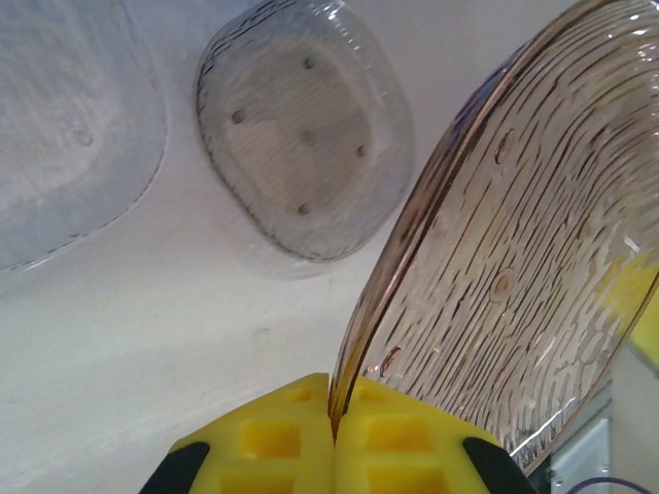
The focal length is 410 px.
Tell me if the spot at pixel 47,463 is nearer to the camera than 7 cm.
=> no
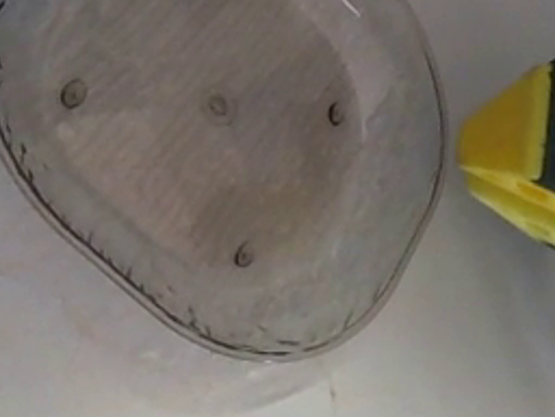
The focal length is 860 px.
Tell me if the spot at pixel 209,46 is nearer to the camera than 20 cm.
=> no
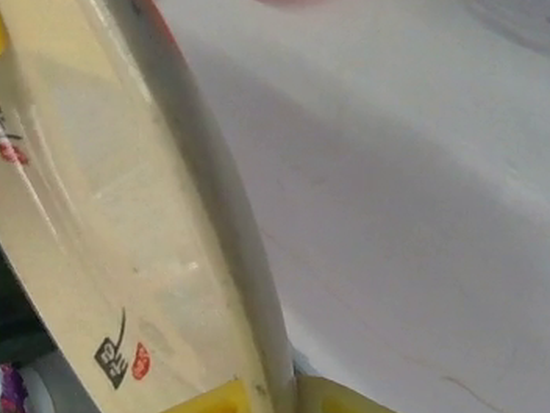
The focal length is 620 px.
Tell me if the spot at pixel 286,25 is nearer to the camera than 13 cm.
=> no
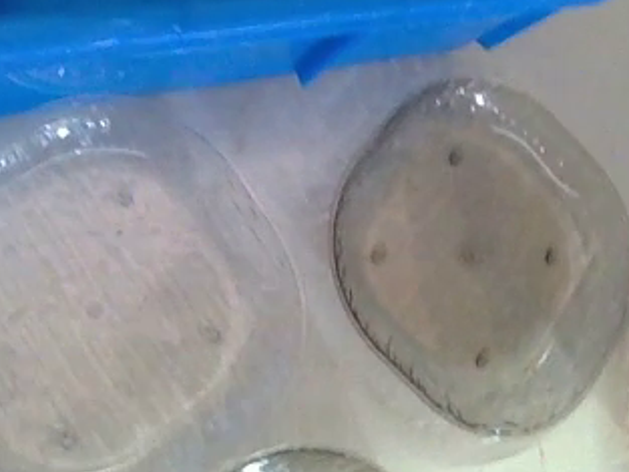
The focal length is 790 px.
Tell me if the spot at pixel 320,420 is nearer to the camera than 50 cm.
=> yes
